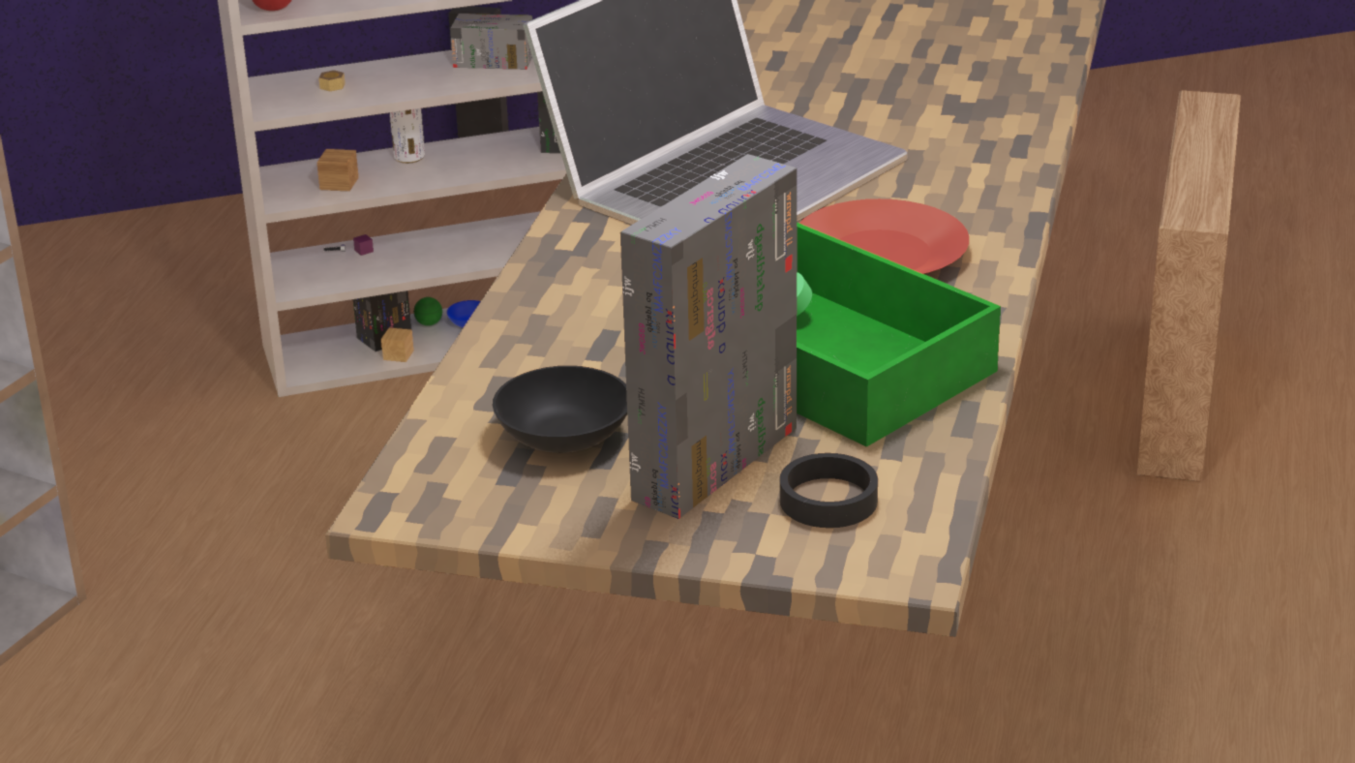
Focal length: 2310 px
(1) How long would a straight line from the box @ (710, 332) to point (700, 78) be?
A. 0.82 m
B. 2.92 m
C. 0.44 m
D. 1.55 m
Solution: A
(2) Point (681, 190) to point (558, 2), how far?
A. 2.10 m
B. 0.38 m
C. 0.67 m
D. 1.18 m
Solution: A
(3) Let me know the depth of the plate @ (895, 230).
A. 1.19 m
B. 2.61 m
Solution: B
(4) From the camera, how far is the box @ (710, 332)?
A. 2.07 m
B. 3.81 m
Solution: A
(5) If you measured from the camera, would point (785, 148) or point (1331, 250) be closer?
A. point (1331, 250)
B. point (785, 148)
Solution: B
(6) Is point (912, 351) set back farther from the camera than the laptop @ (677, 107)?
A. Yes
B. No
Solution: B
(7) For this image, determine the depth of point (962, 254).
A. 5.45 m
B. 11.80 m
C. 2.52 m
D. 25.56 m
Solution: C
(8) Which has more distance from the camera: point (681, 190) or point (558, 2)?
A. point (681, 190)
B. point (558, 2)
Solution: B
